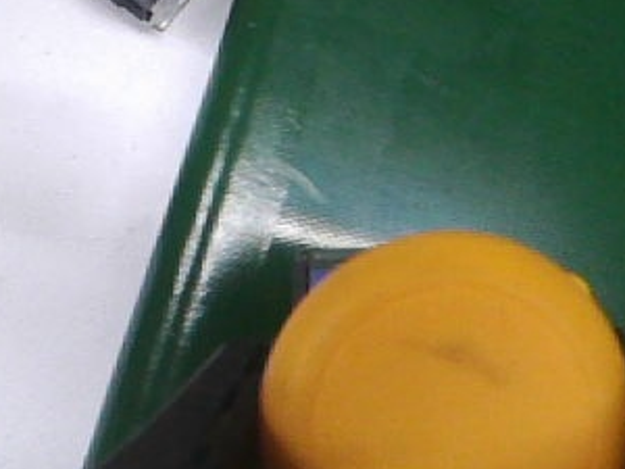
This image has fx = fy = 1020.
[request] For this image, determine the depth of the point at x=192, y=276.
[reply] 19.2cm.
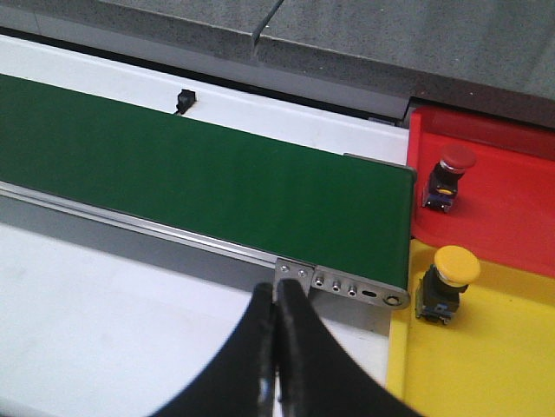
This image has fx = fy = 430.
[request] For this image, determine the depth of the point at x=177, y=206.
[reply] 39.2cm.
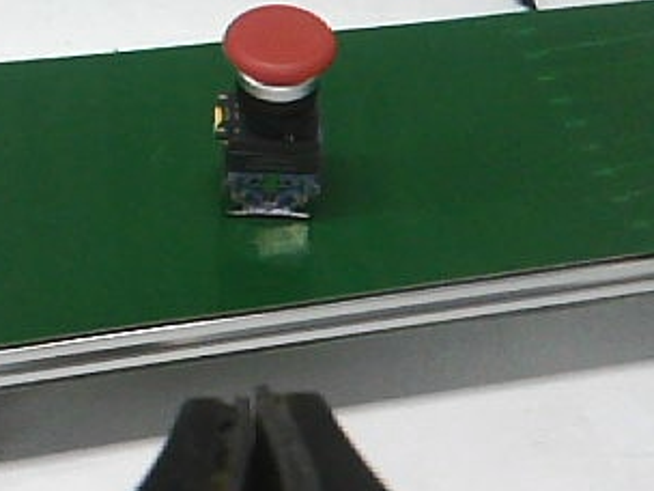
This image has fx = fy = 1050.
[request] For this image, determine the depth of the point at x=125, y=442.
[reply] 40.8cm.
